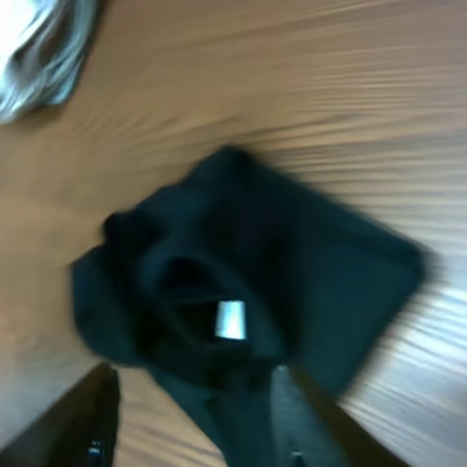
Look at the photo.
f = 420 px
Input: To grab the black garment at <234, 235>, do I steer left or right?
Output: right
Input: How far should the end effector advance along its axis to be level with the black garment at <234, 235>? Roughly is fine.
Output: 21 centimetres
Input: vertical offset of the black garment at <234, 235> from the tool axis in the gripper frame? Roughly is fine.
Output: down by 6 centimetres
